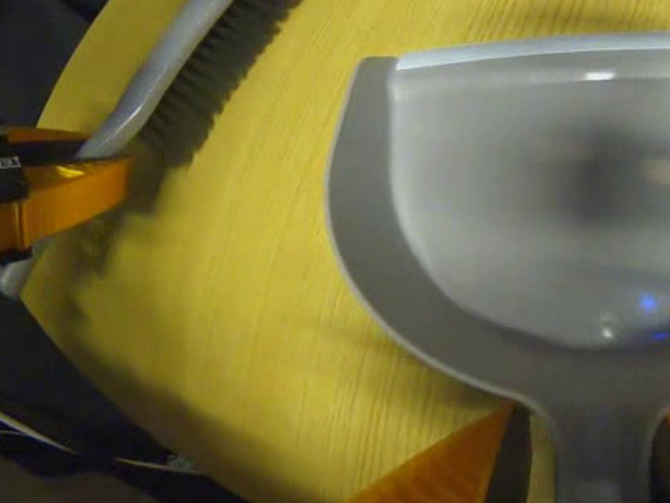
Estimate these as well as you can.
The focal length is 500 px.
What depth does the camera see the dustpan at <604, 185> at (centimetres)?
Depth: 14.6 cm.

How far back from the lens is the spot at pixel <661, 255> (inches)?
5.2 in from the camera.

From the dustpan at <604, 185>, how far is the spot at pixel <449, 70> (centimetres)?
That's roughly 8.1 cm.

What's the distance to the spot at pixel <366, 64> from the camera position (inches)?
Roughly 7.4 in from the viewpoint.

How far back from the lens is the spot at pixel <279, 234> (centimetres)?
The camera is 23.5 cm from the spot at pixel <279, 234>.

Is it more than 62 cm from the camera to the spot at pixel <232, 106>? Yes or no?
No

